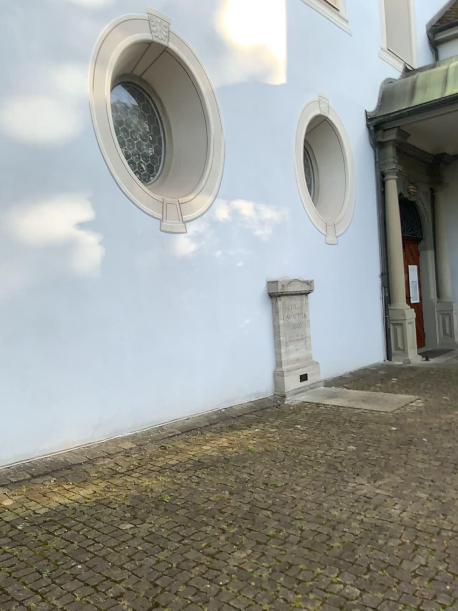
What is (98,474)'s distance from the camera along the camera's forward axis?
3.87 m

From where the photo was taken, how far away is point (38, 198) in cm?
443

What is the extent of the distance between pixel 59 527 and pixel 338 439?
255 cm

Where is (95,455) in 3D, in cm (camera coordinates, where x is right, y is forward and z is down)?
(-114, 435, 135)

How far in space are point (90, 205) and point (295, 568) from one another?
3653mm

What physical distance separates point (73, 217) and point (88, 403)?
5.70ft

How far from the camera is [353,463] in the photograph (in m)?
3.93

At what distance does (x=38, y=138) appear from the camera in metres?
4.45

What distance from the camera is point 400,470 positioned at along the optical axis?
3717 mm

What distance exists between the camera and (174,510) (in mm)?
3176

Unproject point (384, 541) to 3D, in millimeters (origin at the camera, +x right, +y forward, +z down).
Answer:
(822, 2672, 1279)

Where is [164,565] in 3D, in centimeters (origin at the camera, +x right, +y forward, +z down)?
(-31, 252, 132)

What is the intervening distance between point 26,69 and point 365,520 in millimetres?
4371

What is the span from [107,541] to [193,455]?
1519mm

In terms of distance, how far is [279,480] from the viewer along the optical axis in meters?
3.65

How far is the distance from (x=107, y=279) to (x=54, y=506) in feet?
7.49

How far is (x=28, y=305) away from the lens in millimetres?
4332

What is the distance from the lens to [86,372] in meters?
4.74
